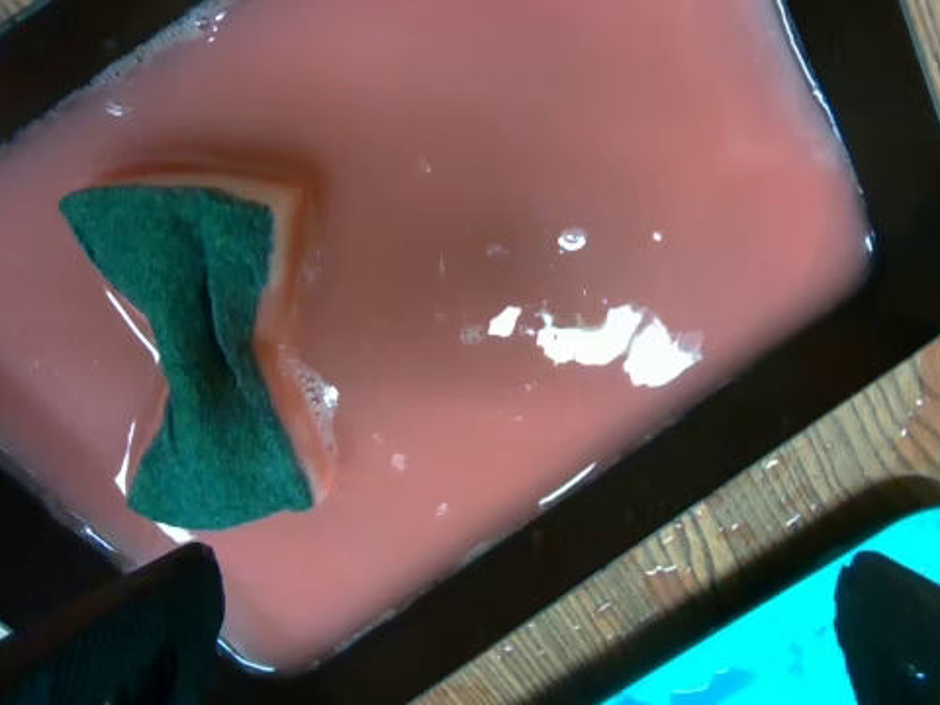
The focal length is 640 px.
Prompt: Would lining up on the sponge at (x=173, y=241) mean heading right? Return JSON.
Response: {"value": false}

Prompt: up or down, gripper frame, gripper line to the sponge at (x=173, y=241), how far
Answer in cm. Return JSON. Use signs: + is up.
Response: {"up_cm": 3.5}

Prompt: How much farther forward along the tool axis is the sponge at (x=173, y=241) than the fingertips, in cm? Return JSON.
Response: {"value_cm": 5.6}

